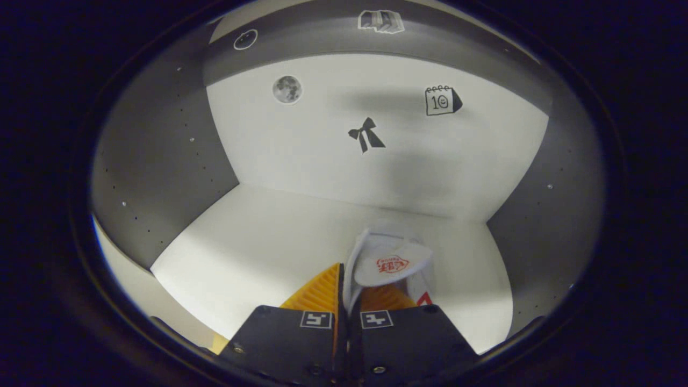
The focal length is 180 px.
**Question:** What's the range from the camera to the spot at (415, 133)?
**Answer:** 16.4 cm from the camera.

**Question:** What's the range from the camera to the spot at (367, 320)?
**Answer:** 6.0 cm from the camera.

**Question:** What's the range from the camera to the spot at (265, 208)?
**Answer:** 25.8 cm from the camera.

